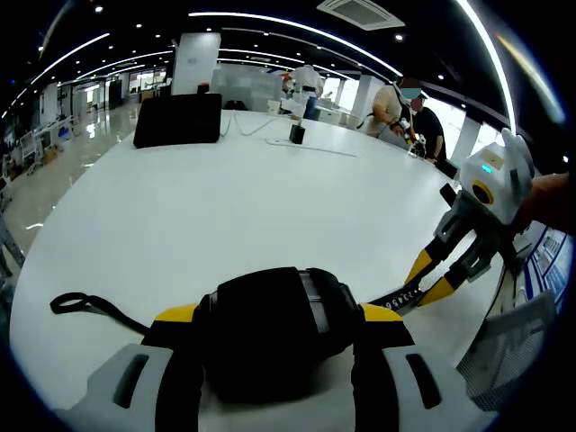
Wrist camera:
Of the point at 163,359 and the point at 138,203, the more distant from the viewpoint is the point at 138,203.
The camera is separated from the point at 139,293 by 12.7 cm.
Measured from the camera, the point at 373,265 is 21.8 cm away.
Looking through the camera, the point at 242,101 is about 100.8 cm away.
